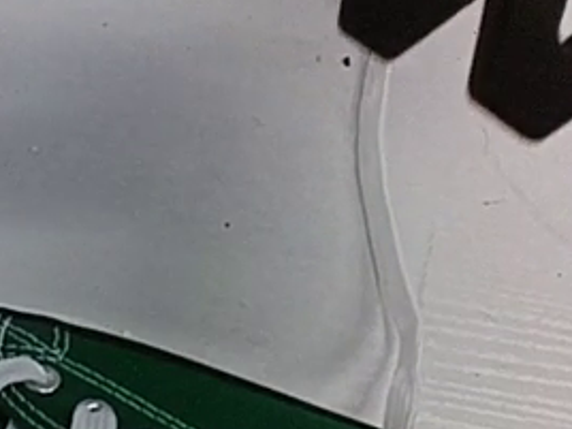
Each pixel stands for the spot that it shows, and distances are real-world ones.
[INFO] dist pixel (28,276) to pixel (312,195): 10.2 cm
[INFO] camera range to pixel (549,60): 9.8 cm
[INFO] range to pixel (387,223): 25.6 cm
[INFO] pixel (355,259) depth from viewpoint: 24.6 cm
